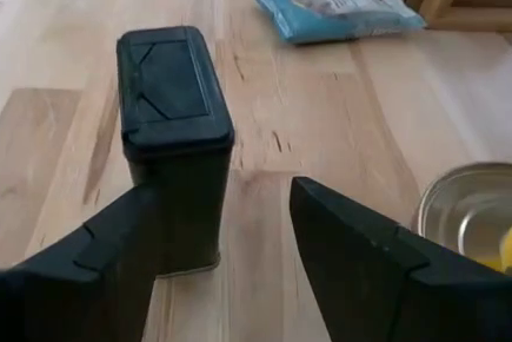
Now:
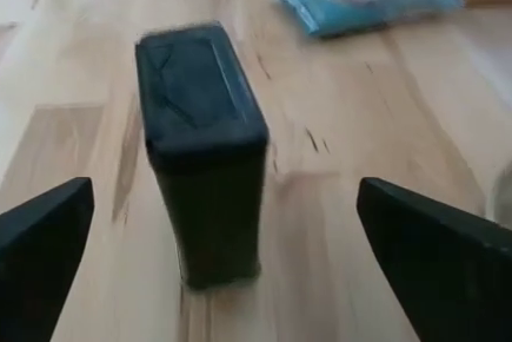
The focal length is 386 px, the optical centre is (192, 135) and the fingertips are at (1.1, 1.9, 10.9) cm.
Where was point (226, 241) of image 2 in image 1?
[190, 228]
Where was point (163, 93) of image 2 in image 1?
[140, 88]
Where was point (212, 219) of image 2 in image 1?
[178, 208]
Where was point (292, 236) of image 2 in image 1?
[250, 229]
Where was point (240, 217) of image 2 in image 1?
[204, 207]
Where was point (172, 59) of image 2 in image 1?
[151, 56]
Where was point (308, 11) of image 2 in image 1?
[285, 18]
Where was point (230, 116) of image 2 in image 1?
[200, 115]
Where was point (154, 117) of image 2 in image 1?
[131, 110]
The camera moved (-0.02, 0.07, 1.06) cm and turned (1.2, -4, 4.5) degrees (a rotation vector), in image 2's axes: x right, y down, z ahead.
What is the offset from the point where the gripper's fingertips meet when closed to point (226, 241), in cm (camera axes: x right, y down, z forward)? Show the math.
Same point in image 1: (190, 228)
Lens distortion: small
With the camera's turn undone = (190, 228) rotated by (-1.2, 4, -4.5) degrees = (225, 236)
Shift in y = 236 − 241 = -5 px, too small to triangulate
Estimated depth ≈ 12.0 cm
Right of the camera = (x − centre x) × depth / focal length = (226 − 192) × 12.0 / 386 = 1.1 cm
Down from the camera = (y − centre y) × depth / focal length = (241 − 135) × 12.0 / 386 = 3.3 cm
From the fingertips = (right, down, depth) − fingertips = (1.1, 3.3, 12.0) − (1.1, 1.9, 10.9) = (0.0, 1.4, 1.1) cm
Between the fingers? maybe
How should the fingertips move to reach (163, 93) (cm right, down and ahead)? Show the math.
Same point in image 1: (140, 88)
Lens distortion: small
With the camera's turn undone = (140, 88) rotated by (-1.2, 4, -4.5) degrees = (164, 100)
Shift in y = 100 − 93 = 7 px, too small to triangulate
Estimated depth ≈ 10.5 cm
Right of the camera = (x − centre x) × depth / focal length = (163 − 192) × 10.5 / 386 = -0.8 cm
Down from the camera = (y − centre y) × depth / focal length = (93 − 135) × 10.5 / 386 = -1.1 cm
From the fingertips = (right, down, depth) − fingertips = (-0.8, -1.1, 10.5) − (1.1, 1.9, 10.9) = (-1.9, -3.0, -0.4) cm
Between the fingers? no
